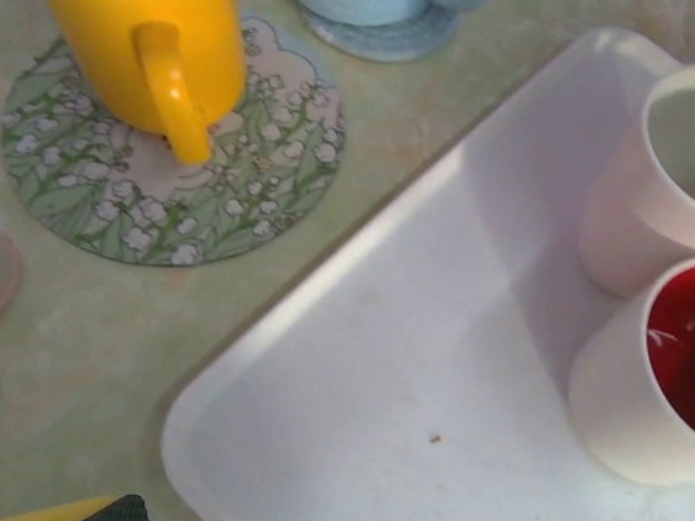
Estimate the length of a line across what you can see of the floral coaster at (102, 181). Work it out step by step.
Real span ≈ 17.7 cm
Edges: (6, 166), (344, 126)
Span in pixels = sqrt((344 - 6)^2 + (166 - 126)^2) = 340 px
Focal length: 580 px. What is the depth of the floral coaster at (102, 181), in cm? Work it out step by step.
Distance from the camera = focal length * real span / span in pixels = 580 * 17.7 / 340 = 30.2 cm
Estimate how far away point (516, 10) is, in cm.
38.4
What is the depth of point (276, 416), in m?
0.265
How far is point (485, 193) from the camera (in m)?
0.325
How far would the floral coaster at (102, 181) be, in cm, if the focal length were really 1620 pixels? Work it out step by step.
Distance from the camera = focal length * real span / span in pixels = 1620 * 17.7 / 340 = 84.3 cm
